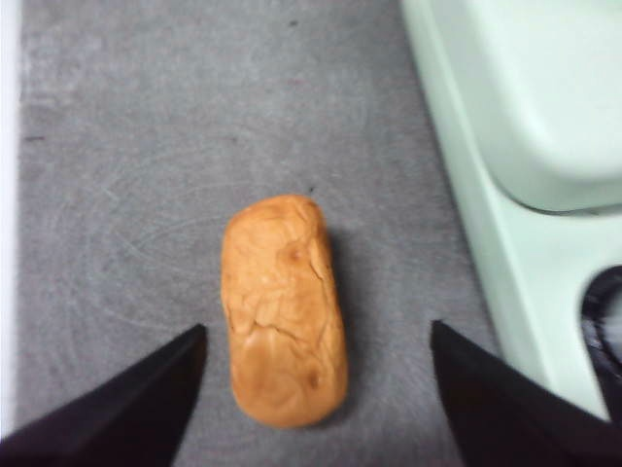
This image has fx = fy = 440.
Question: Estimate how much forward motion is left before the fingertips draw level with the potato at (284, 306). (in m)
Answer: 0.037 m or so.

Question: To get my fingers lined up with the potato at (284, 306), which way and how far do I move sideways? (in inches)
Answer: Close to 0.5 in to the left.

